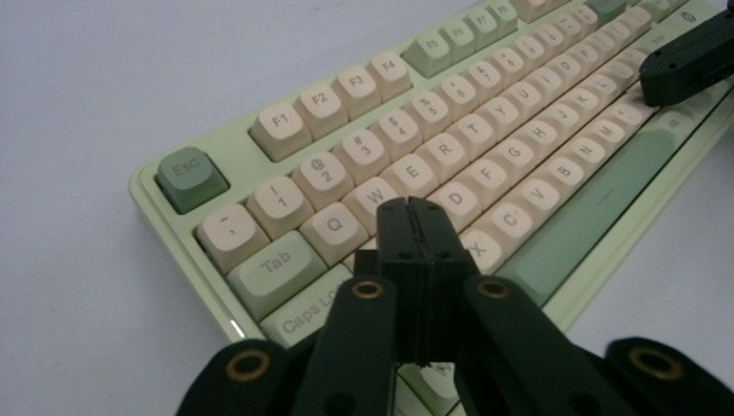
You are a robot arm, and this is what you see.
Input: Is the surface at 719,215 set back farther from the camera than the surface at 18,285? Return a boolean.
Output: True
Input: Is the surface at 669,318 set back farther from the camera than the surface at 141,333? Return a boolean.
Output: True
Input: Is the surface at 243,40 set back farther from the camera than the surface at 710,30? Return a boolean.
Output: True
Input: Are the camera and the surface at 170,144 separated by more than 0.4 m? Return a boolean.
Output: False
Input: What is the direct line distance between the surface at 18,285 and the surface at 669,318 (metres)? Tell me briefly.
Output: About 0.251 m.
